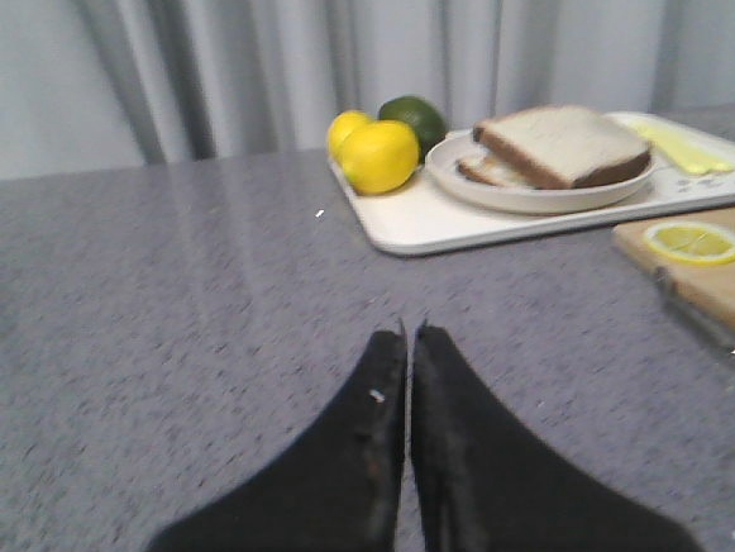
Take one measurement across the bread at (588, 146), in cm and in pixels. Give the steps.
Real size: about 14.3 cm
Opposite edges: (486, 146), (649, 146)
Size in the image = 649 - 486 = 163 px
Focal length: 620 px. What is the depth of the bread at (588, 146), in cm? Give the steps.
Distance = focal length * real size / size in the image = 620 * 14.3 / 163 = 54.4 cm
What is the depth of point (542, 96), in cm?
79.7
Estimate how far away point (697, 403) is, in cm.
28.6
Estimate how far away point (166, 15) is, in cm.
65.5
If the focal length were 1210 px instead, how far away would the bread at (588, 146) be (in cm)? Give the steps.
Distance = focal length * real size / size in the image = 1210 * 14.3 / 163 = 106.2 cm
